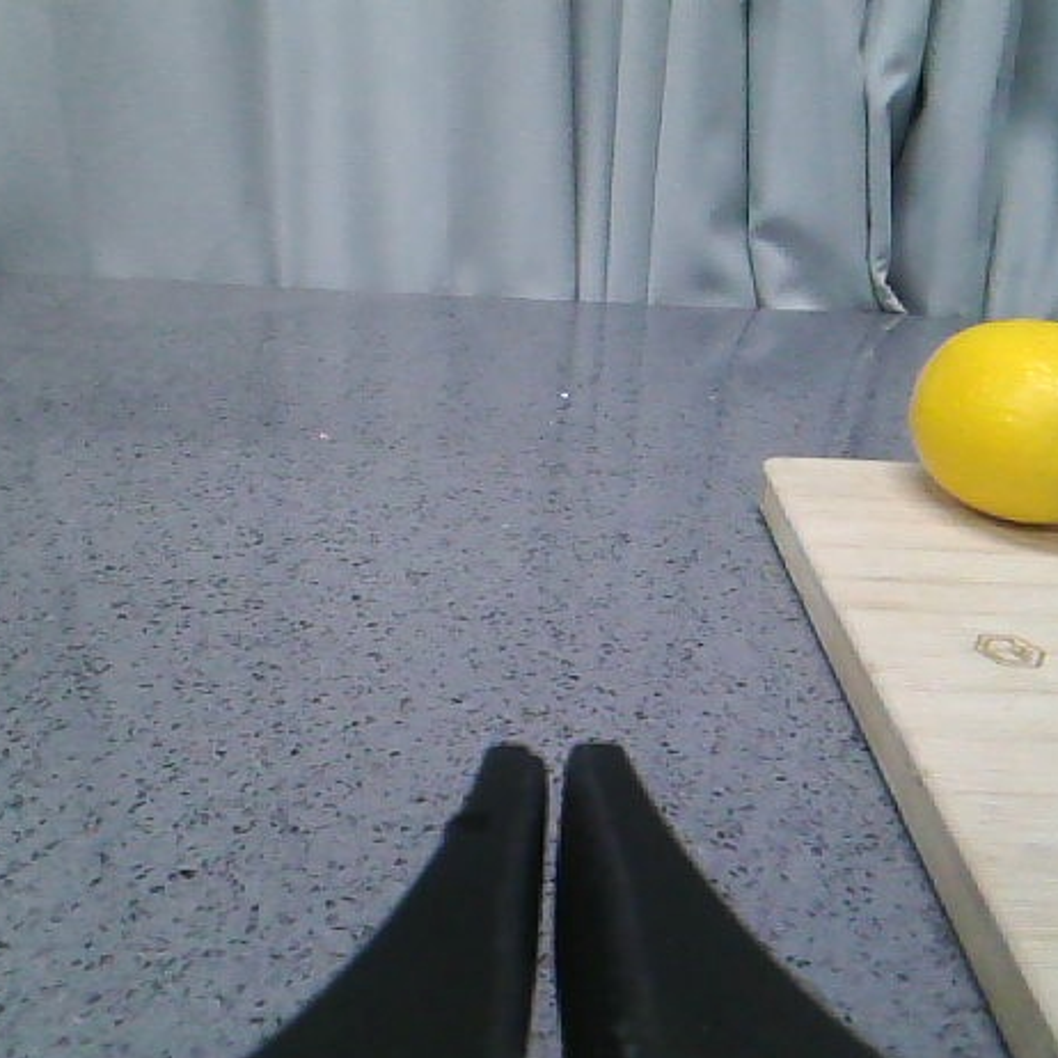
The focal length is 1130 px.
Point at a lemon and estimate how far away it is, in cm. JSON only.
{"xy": [1031, 413], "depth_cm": 33.8}
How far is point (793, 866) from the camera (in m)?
0.242
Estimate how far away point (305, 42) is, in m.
0.664
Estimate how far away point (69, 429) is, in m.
0.462
